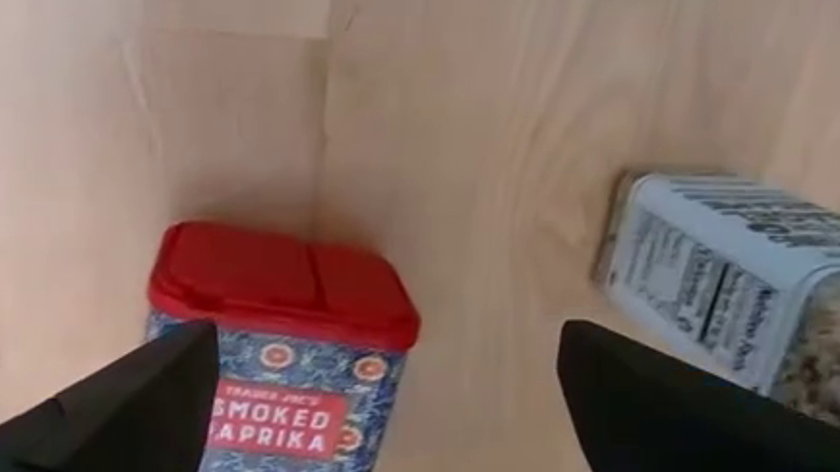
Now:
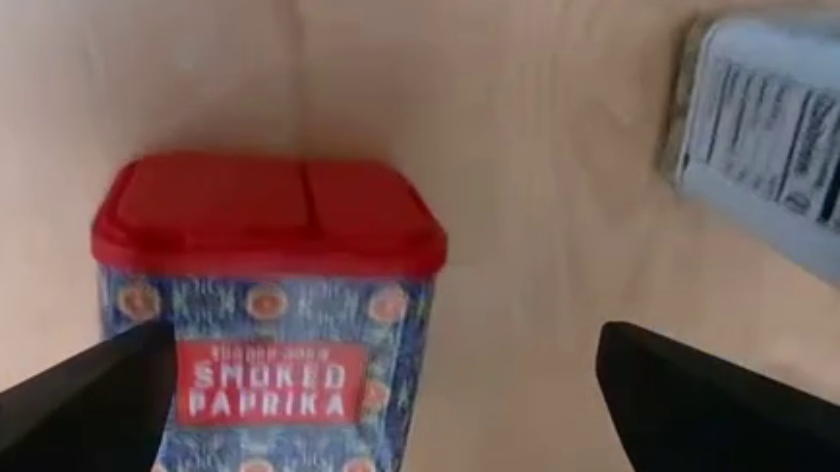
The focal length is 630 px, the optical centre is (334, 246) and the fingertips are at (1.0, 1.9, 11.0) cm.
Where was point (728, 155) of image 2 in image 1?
[641, 280]
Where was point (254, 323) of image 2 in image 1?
[264, 369]
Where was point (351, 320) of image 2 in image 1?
[340, 375]
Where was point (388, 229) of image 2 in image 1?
[377, 310]
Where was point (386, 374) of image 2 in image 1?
[361, 422]
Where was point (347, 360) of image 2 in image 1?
[332, 407]
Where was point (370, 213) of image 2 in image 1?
[363, 296]
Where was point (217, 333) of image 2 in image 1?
[234, 374]
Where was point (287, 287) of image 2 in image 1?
[294, 344]
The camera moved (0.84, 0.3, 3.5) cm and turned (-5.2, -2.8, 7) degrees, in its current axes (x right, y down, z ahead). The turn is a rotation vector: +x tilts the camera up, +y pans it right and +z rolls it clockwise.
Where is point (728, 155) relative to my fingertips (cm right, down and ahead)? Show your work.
In image 1: (641, 280)
Lens distortion: small
With the camera's turn undone = (641, 280) rotated by (5.2, 2.8, -7) degrees = (679, 182)
Shift in x = 679 - 728 = -49 px
Pixels from centre = 679 - 334 = 345 px
Depth = (focal length · move right - pixels from centre · move ahead) / shift = (630 · 0.84 - 345 · 3.5) / (-49) = (529.2 - 1207.5) / (-49) = -678.3 / (-49) = 13.8 cm
Right of the camera = (x - centre x) · depth / focal length = (728 - 334) · 13.8 / 630 = 8.6 cm
Down from the camera = (y - centre y) · depth / focal length = (155 - 246) · 13.8 / 630 = -2.0 cm
From the fingertips = (right, down, depth) - fingertips = (8.6, -2.0, 13.8) - (1.0, 1.9, 11.0) = (7.6, -3.9, 2.8) cm
Between the fingers? no
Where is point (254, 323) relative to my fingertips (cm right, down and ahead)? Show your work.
In image 1: (264, 369)
Lens distortion: small
With the camera's turn undone = (264, 369) rotated by (5.2, 2.8, -7) degrees = (307, 316)
Shift in x = 307 - 254 = 53 px
Pixels from centre = 307 - 334 = -27 px
Depth = (focal length · move right - pixels from centre · move ahead) / shift = (630 · 0.84 - (-27) · 3.5) / 53 = (529.2 - (-94.5)) / 53 = 623.7 / 53 = 11.8 cm
Right of the camera = (x - centre x) · depth / focal length = (254 - 334) · 11.8 / 630 = -1.5 cm
Down from the camera = (y - centre y) · depth / focal length = (323 - 246) · 11.8 / 630 = 1.4 cm
From the fingertips = (right, down, depth) - fingertips = (-1.5, 1.4, 11.8) - (1.0, 1.9, 11.0) = (-2.5, -0.5, 0.8) cm
Between the fingers? maybe
